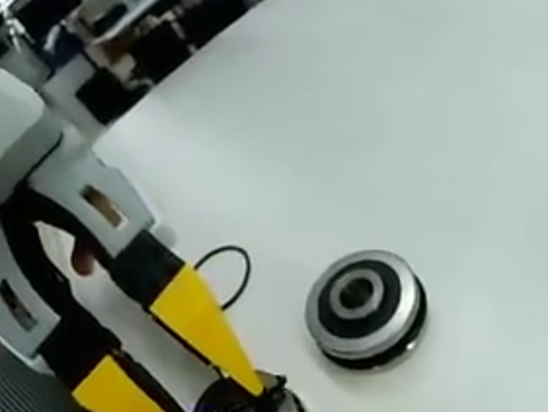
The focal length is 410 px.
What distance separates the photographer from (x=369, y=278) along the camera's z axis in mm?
140

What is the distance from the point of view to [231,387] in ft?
0.443

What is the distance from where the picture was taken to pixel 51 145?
0.151 m

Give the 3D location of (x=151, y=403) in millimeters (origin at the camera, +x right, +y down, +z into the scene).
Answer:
(-39, 65, 120)

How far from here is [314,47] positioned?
361 mm

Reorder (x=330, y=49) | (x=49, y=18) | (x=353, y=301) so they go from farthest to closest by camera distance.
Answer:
1. (x=49, y=18)
2. (x=330, y=49)
3. (x=353, y=301)

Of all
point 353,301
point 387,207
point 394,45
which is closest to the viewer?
point 353,301

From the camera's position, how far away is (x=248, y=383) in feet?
0.411

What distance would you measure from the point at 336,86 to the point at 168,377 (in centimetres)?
22.3

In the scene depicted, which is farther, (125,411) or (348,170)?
(348,170)

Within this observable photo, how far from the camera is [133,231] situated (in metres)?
0.141

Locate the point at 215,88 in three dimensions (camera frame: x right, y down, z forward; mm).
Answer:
(-60, -123, 418)

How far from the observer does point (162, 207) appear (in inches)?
11.67

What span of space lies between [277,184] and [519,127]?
5.52 inches

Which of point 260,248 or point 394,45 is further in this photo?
point 394,45

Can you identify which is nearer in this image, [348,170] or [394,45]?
[348,170]

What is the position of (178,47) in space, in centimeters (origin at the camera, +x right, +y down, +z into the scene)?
(-74.4, -128.1, 309.0)

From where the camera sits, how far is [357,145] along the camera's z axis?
23.1 centimetres

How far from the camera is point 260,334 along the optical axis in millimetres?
173

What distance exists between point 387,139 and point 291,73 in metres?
0.156

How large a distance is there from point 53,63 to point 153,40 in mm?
996

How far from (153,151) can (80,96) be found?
343.6 centimetres

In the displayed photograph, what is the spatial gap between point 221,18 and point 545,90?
230.5cm
